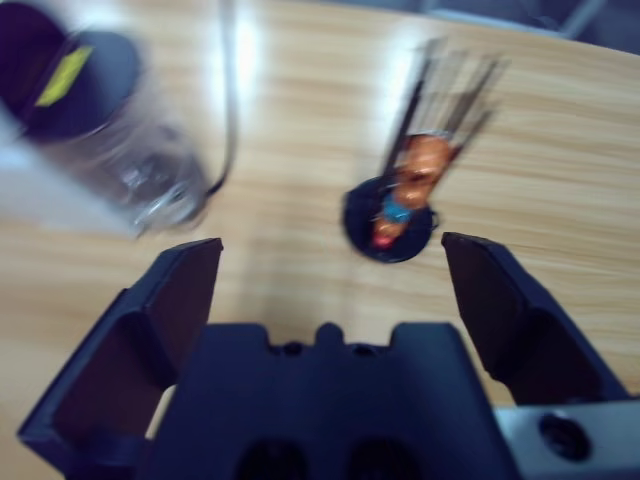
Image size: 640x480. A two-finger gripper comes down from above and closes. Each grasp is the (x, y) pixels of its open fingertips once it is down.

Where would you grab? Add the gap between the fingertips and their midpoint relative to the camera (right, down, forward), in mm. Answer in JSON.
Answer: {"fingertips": [[387, 141], [462, 175]], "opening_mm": 64, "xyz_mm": [75, -75, 233]}

